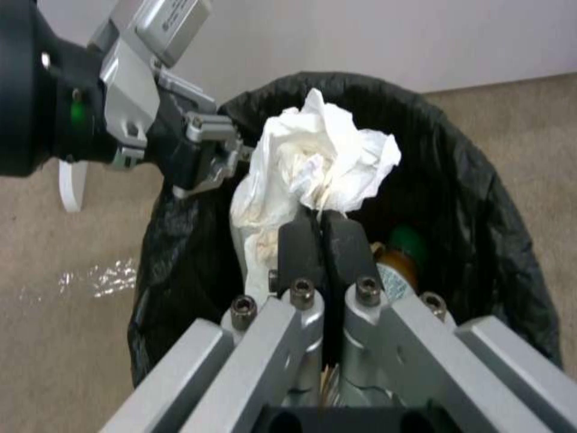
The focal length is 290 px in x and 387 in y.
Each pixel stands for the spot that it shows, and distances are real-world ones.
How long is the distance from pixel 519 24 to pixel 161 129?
82.4cm

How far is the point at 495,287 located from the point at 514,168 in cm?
72.9

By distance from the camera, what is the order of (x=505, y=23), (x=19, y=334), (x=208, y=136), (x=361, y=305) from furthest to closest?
(x=505, y=23) > (x=19, y=334) > (x=208, y=136) > (x=361, y=305)

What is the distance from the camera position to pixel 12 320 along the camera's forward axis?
52.7 centimetres

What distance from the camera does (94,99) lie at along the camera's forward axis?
164mm

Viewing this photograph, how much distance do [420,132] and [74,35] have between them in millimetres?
560

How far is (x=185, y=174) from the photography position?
0.641 ft

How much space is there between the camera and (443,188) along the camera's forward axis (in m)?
0.23

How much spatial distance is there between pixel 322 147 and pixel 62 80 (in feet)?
0.47

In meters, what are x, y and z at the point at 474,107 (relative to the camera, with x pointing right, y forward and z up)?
(0.524, 0.826, 0.236)

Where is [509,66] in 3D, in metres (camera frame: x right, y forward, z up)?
(0.570, 0.753, 0.296)

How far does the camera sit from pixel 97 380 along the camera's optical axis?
50.9 cm

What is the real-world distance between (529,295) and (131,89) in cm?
26.3

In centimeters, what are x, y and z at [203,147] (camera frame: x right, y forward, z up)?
(-5.9, 19.9, 3.6)

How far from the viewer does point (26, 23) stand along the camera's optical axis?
0.463ft

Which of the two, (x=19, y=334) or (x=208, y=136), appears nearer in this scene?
(x=208, y=136)

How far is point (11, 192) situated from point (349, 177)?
791mm

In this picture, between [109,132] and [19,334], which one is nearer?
[109,132]

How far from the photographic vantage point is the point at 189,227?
222 mm

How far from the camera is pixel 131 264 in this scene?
58.4cm

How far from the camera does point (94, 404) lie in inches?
19.55

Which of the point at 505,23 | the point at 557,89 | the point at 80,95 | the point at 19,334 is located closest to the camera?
the point at 80,95

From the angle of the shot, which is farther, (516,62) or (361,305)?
(516,62)
